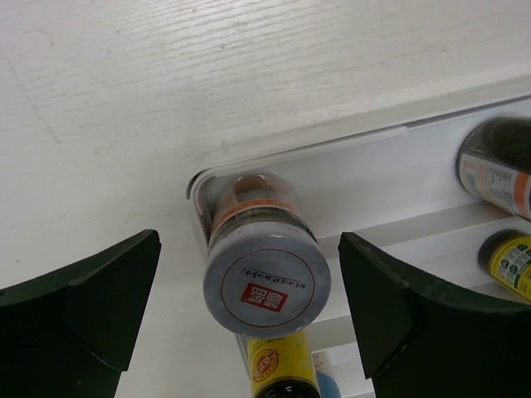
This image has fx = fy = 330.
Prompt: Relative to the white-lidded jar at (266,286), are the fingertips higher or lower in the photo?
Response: The fingertips are higher in the photo.

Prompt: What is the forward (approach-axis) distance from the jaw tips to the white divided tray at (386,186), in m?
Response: The white divided tray at (386,186) is 0.082 metres ahead.

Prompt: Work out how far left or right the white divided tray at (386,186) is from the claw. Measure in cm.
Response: For the white divided tray at (386,186): 9.9 centimetres right.

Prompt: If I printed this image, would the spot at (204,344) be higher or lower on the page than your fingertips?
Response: In the image, the spot at (204,344) appears lower than the fingertips.

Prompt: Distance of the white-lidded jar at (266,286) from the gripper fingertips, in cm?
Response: 2.4 centimetres from the fingertips.

